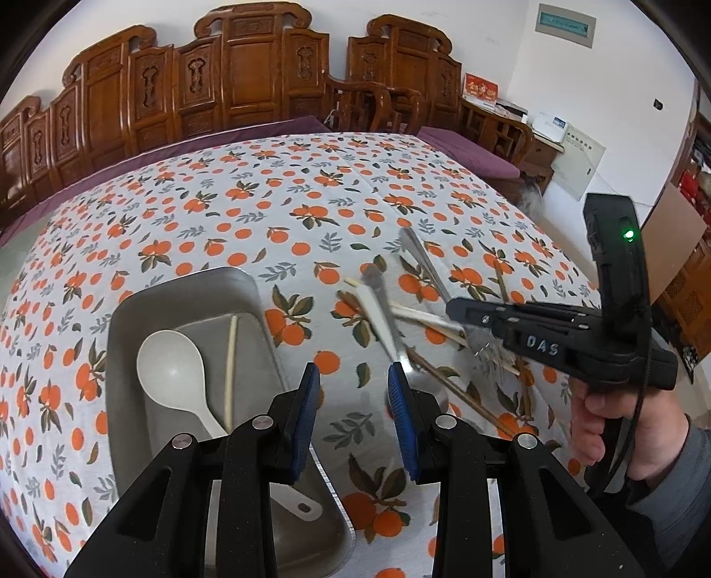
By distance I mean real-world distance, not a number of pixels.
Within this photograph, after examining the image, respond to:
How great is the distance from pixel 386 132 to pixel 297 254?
662mm

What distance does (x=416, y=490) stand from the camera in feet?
0.507

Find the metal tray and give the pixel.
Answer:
(178,285)

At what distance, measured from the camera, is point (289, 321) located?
0.761 feet

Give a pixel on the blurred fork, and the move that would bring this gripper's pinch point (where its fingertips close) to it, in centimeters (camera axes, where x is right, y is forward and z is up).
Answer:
(420, 256), offset (7.6, 17.8, 8.8)

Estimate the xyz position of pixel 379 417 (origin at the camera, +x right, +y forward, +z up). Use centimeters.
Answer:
(1.8, 18.8, -8.5)

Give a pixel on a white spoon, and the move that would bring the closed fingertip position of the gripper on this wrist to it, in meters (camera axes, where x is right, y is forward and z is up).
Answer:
[169, 360], offset (-0.137, 0.035, -0.008)

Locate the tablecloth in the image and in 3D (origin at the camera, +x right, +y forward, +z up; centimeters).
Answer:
(311, 178), at (-7.0, 40.6, 20.0)

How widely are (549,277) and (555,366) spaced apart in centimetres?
29.2

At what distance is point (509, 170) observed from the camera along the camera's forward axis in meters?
0.968

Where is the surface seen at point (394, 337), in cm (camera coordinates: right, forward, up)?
(3.4, 23.2, -3.0)

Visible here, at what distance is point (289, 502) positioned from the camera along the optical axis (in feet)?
0.448

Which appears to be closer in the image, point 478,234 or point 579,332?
point 579,332

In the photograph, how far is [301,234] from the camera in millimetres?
309

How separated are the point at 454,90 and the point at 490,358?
5.422 feet

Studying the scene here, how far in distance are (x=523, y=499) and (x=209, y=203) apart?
16.87 inches

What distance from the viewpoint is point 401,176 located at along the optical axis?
0.456 metres

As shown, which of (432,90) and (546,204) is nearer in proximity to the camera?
(432,90)

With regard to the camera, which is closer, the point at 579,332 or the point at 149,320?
the point at 579,332

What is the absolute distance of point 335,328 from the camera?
0.766 ft

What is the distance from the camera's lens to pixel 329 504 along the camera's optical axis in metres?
0.143
